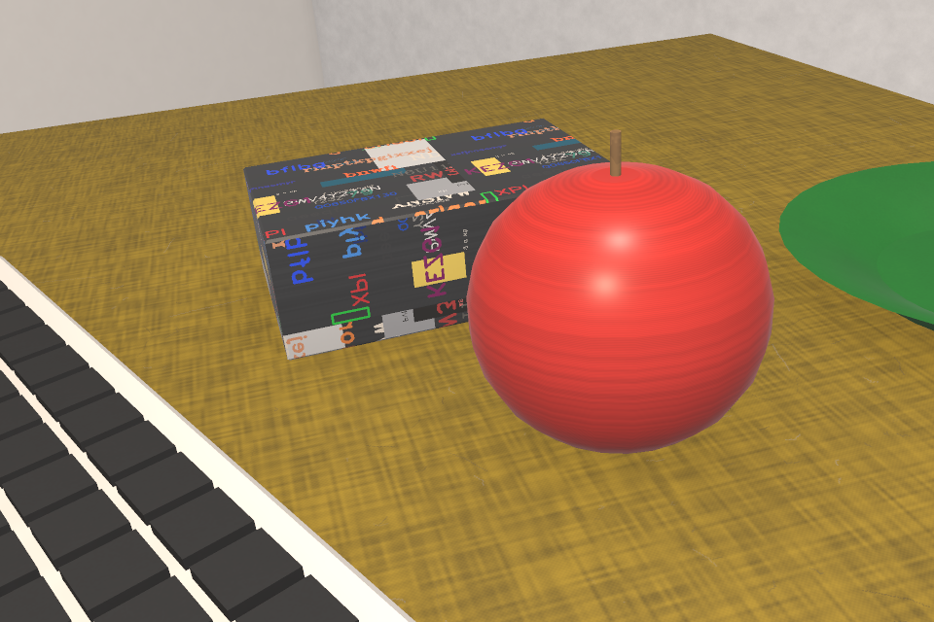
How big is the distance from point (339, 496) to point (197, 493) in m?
0.035

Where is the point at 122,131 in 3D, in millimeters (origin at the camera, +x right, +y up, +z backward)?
(-207, 108, -545)

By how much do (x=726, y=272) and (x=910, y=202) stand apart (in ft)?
0.565

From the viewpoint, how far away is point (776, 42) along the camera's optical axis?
8.472 ft

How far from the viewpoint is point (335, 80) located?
12.618ft

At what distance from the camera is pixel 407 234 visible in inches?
10.79

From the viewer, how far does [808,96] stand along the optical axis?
496 mm

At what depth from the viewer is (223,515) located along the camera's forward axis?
0.190m

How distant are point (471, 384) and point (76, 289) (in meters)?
0.172

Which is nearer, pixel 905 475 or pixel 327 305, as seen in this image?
pixel 905 475

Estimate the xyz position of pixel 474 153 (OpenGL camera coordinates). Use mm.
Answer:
(3, 56, -320)

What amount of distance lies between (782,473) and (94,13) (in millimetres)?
3312

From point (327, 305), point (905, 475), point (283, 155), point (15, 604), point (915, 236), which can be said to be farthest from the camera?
point (283, 155)

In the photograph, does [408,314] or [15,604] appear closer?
[15,604]

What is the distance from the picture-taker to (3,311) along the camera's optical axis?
11.42 inches

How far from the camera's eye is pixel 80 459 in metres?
0.218

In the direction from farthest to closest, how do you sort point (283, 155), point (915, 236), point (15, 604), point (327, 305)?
1. point (283, 155)
2. point (915, 236)
3. point (327, 305)
4. point (15, 604)

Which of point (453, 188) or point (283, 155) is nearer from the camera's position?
point (453, 188)

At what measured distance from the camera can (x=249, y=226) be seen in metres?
0.386

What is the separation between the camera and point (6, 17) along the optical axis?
285.1cm

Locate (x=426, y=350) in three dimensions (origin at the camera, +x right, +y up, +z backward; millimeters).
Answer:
(-12, -12, -280)

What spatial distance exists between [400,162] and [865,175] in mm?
171

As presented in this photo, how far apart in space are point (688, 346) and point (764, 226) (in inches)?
6.78
